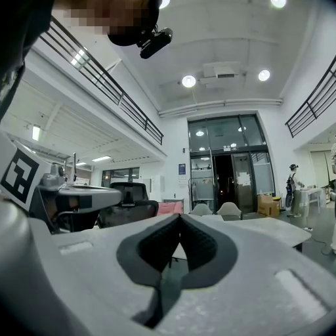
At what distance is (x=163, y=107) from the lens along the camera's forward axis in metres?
4.91

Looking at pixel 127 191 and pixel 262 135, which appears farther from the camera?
pixel 262 135

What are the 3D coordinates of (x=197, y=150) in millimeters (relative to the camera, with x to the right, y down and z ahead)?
(1365, -833, 4359)

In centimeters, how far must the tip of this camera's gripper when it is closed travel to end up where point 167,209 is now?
199.5

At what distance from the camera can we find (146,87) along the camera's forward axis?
3.45m

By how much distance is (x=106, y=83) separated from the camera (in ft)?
6.68

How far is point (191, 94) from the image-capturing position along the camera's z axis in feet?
14.31

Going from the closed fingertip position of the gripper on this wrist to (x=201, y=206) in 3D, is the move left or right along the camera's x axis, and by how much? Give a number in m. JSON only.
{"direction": "right", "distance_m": 0.744}

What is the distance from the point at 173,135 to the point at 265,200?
15.347ft

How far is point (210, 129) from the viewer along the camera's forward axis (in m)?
4.34

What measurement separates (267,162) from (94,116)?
6037 mm

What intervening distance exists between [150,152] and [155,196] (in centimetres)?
175.2

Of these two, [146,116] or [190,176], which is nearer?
[146,116]

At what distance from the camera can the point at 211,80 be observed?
2.99 meters

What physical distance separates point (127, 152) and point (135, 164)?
1014mm

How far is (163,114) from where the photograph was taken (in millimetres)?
4665

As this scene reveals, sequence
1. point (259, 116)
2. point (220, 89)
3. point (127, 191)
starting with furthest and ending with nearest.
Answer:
point (220, 89) > point (259, 116) > point (127, 191)

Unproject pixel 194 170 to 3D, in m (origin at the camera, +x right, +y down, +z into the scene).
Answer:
(1.152, 0.131, 4.189)

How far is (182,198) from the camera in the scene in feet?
12.58

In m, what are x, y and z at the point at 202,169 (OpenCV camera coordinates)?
(1.475, 0.074, 4.079)

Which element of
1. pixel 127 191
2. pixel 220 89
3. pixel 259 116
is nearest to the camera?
pixel 127 191

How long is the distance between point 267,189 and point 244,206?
50.07 inches

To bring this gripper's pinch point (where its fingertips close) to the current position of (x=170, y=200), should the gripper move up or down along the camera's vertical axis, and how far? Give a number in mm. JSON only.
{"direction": "down", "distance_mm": 1287}

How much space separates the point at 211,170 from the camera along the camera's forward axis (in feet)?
12.85

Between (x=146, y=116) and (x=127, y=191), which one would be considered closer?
(x=127, y=191)

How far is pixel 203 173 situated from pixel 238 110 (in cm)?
358.6

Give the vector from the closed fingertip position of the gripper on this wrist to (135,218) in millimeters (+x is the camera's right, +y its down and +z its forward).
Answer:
(-266, 351, 620)
